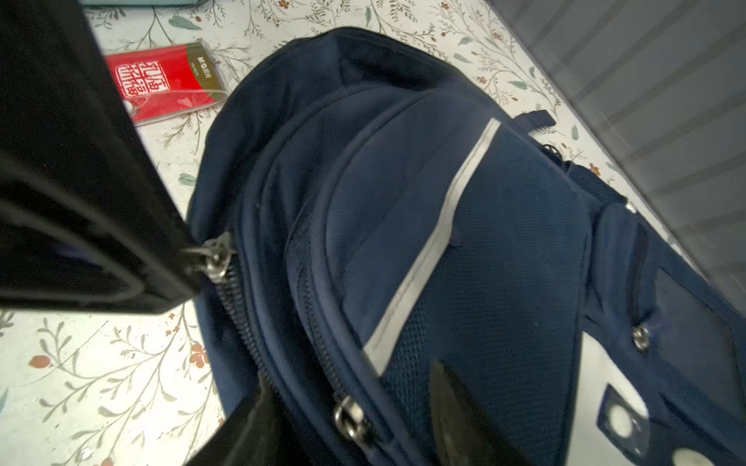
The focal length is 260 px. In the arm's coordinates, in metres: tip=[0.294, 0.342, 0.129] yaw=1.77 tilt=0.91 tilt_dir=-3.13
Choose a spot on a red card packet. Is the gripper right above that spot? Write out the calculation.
Red card packet: at (169, 80)
Going straight down, the gripper lands at: (356, 376)
Offset right in the image ≈ -0.155 m
Offset up in the image ≈ 0.227 m
Image right, in the arm's axes = (cos(yaw), sin(yaw)) = (cos(1.77), sin(1.77)) = (-0.198, 0.980)
Image up, in the arm's axes = (-sin(yaw), cos(yaw)) = (-0.980, -0.198)
Move = offset right × image right + offset up × image up = -0.155 × (-0.198, 0.980) + 0.227 × (-0.980, -0.198) = (-0.192, -0.197) m
New position = tip + move = (0.294, 0.342) + (-0.192, -0.197) = (0.102, 0.145) m
Distance to move = √((-0.192)² + (-0.197)²) = 0.275 m
Lined up (within 0.02 m)? 0.275 ≥ 0.02, so no
